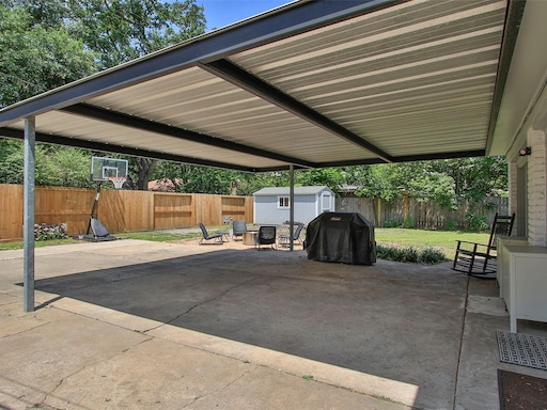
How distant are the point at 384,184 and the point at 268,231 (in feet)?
34.7

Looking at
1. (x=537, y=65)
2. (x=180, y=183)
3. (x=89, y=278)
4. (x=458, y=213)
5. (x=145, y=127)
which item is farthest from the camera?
(x=180, y=183)

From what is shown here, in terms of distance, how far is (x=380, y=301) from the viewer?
4867 millimetres

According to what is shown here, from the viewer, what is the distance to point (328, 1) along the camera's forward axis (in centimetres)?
208

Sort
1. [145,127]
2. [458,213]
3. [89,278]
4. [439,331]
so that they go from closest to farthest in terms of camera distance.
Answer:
[439,331] → [145,127] → [89,278] → [458,213]

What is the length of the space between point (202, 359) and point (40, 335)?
1.84 metres

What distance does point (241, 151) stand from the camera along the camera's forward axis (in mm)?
7512

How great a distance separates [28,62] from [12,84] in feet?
3.30

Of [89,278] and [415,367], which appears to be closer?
[415,367]

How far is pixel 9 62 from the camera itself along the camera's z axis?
11.8 metres

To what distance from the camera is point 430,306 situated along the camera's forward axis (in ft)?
15.1

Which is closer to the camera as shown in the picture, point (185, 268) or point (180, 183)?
point (185, 268)

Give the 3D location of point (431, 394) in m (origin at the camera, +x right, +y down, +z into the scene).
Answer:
(1.11, 1.33, 2.47)

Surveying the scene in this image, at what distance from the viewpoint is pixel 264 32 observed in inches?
92.8

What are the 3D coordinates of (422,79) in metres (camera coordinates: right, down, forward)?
(1.53, -1.30, 3.62)

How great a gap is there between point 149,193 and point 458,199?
589 inches

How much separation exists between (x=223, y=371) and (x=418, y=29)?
3.02 m

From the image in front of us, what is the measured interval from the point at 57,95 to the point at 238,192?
1171 inches

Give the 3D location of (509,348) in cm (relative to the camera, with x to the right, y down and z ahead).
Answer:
(215, 132, 324)

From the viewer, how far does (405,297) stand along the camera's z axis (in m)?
5.10

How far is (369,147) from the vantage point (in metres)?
7.20

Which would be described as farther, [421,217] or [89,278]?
[421,217]

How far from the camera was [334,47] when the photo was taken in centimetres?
284
